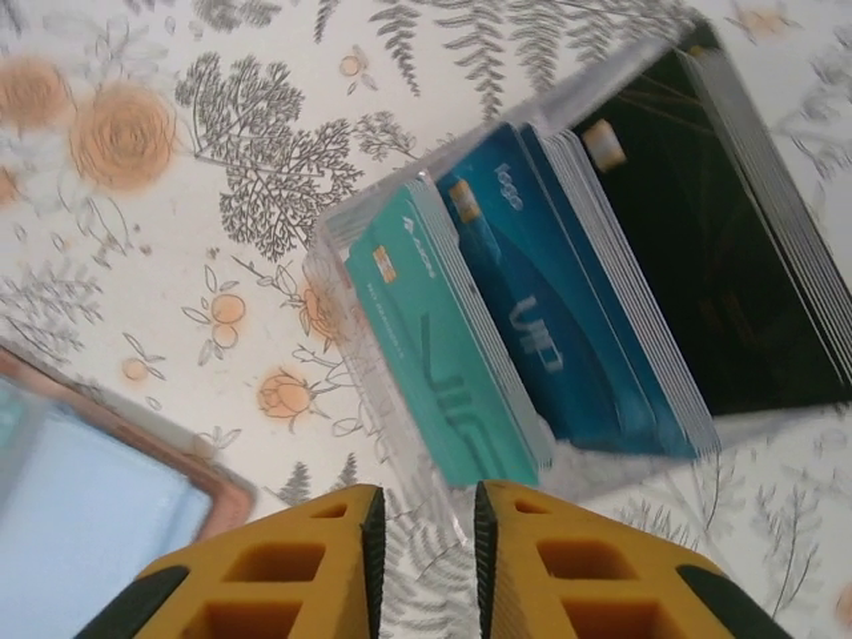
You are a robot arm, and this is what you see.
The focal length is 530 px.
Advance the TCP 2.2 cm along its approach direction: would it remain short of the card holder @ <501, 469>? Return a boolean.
True
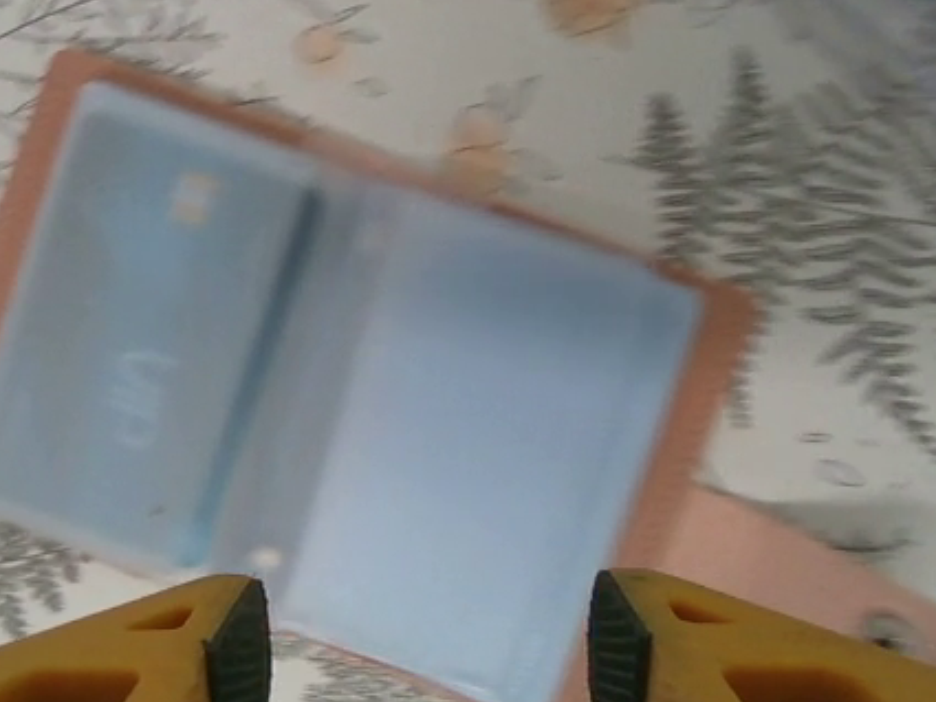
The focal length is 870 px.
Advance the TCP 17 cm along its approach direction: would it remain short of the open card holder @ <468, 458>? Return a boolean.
False
